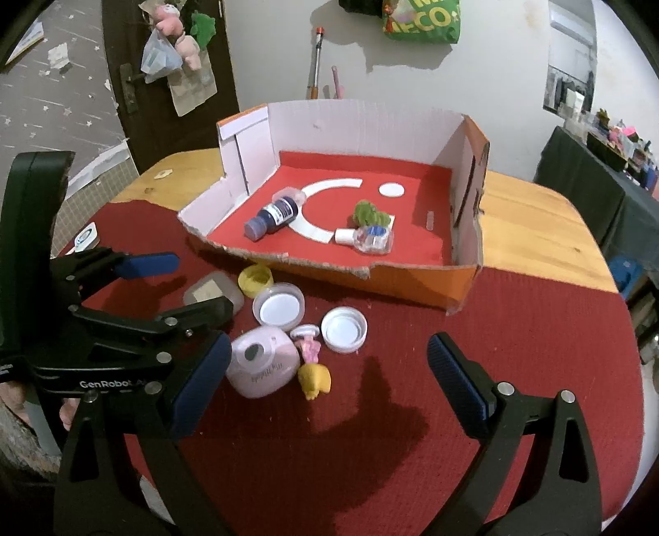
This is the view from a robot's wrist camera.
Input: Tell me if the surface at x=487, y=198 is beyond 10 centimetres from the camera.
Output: yes
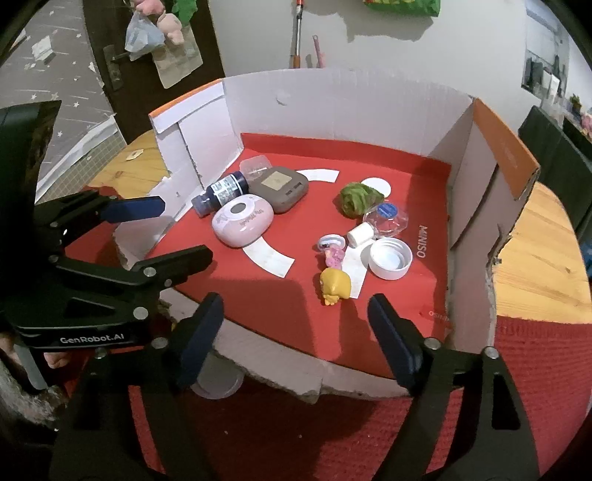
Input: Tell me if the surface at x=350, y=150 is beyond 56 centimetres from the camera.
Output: no
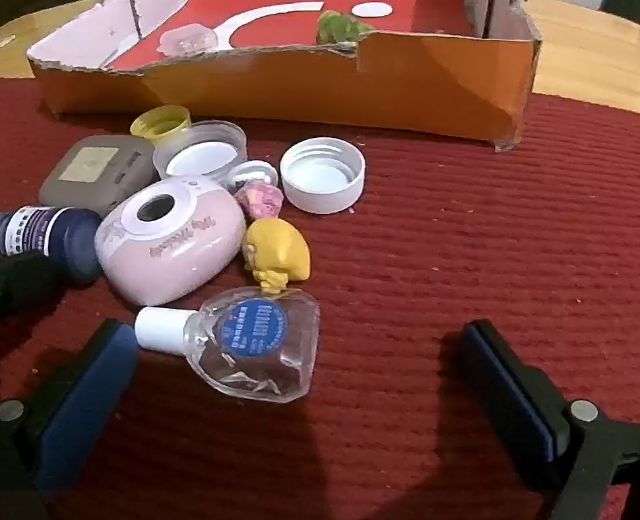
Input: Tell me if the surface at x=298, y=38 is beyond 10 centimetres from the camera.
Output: yes
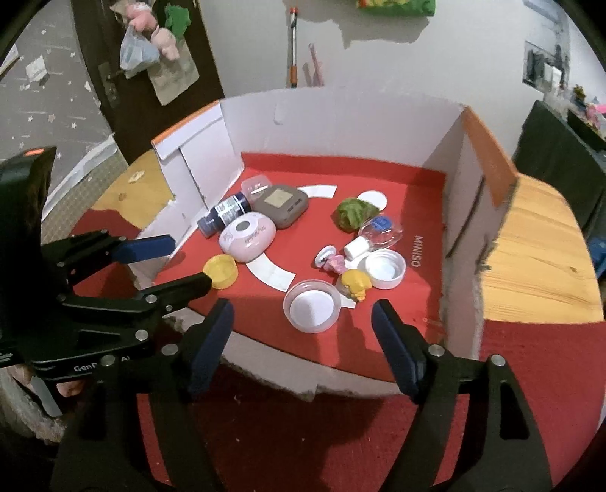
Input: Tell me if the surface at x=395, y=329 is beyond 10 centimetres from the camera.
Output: no
